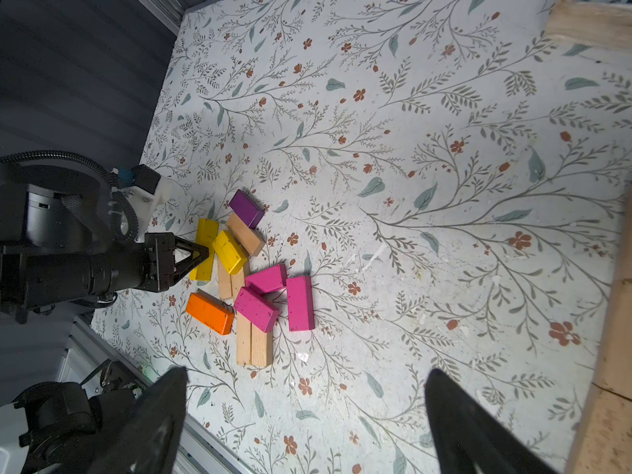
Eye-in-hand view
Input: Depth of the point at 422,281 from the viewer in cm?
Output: ~28.1 cm
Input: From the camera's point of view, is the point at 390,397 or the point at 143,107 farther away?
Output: The point at 143,107
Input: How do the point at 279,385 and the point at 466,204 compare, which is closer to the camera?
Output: The point at 466,204
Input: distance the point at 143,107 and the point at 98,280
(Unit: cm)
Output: ~55.8 cm
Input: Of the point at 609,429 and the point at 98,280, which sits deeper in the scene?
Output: The point at 98,280
